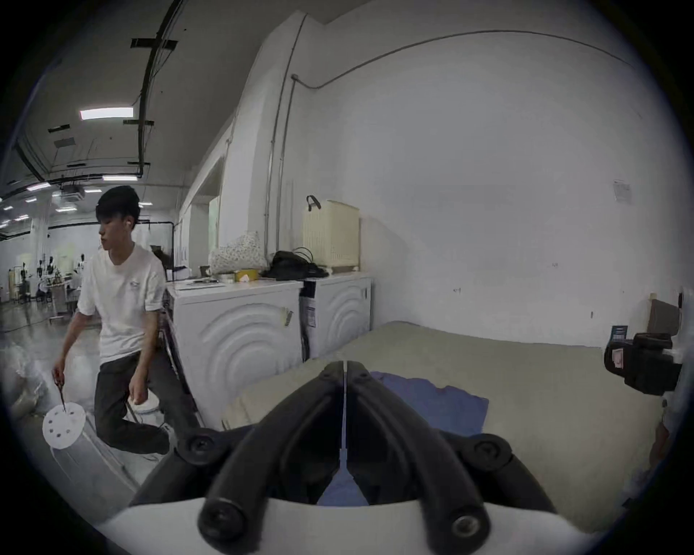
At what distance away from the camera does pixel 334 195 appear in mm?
1759

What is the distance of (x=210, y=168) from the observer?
236.3 cm

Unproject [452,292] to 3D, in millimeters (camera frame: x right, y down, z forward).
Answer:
(678, 92, 1215)

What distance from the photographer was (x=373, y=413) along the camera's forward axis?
0.224ft

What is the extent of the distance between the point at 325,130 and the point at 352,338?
200.2cm

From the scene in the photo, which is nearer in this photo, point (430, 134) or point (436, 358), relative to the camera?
point (436, 358)

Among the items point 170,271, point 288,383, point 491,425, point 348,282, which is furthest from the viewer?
point 170,271

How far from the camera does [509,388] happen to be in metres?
0.508

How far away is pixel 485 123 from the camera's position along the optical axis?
0.910 m

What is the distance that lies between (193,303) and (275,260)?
54.0cm

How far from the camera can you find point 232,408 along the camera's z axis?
493 millimetres

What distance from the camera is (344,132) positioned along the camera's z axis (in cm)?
163.3

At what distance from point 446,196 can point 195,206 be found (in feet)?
15.262

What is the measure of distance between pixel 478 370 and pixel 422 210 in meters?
1.054

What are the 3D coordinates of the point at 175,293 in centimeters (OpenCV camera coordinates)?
(-60.7, 5.6, 55.8)

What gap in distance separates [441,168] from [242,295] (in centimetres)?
139.3

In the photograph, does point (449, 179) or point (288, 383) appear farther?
point (449, 179)

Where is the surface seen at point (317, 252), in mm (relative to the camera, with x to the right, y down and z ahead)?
(-195, -171, 1337)

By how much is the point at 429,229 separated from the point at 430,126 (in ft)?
2.636

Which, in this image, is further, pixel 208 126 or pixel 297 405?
pixel 208 126

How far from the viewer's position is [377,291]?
1.573 metres

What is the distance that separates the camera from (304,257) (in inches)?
54.22

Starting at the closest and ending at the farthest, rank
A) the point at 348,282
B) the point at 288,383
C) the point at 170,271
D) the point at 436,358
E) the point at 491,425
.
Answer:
the point at 491,425, the point at 288,383, the point at 436,358, the point at 348,282, the point at 170,271
